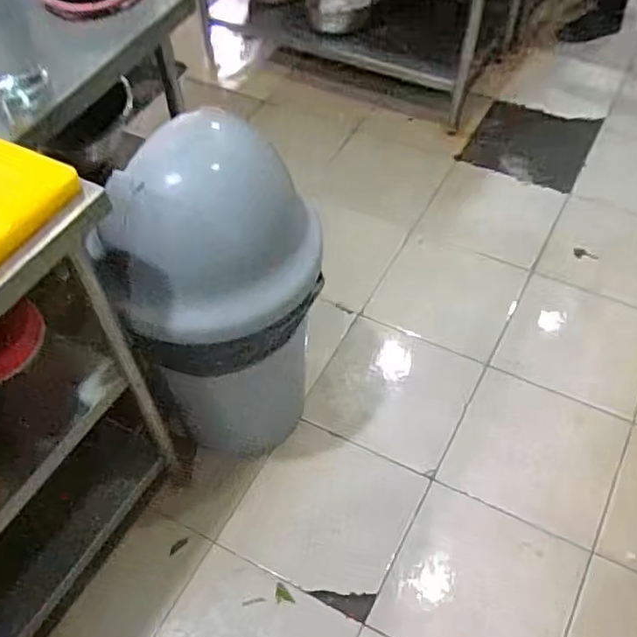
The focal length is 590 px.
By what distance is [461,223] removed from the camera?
2.305 metres

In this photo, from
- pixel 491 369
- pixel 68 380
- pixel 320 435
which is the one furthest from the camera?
pixel 491 369

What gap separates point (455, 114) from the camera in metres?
2.719

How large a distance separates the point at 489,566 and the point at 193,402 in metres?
0.843

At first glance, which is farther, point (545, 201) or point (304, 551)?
point (545, 201)

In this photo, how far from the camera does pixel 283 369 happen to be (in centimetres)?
161.5

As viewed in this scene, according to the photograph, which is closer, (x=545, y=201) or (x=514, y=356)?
(x=514, y=356)

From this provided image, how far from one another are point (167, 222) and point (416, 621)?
3.378ft

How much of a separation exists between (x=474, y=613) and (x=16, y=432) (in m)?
1.082

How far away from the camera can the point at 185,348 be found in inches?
42.70

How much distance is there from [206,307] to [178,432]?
1.637ft

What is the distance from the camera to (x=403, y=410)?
1670mm

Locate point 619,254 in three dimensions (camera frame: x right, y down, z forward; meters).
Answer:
(0.992, -0.193, 2.059)

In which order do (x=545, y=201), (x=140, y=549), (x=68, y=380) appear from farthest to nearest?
(x=545, y=201)
(x=140, y=549)
(x=68, y=380)

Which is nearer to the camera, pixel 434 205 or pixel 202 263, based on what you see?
pixel 202 263

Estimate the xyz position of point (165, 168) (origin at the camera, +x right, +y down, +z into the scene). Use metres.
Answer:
(-0.251, -0.235, 1.018)

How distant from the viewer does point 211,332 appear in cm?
108.6

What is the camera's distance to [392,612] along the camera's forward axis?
4.270ft

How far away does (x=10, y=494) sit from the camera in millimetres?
955

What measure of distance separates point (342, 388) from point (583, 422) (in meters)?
0.695

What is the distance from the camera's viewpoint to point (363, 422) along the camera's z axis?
162.6 centimetres

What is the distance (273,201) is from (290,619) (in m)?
0.942

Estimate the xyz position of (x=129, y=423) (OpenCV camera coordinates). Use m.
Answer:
(-0.431, 0.242, 1.312)
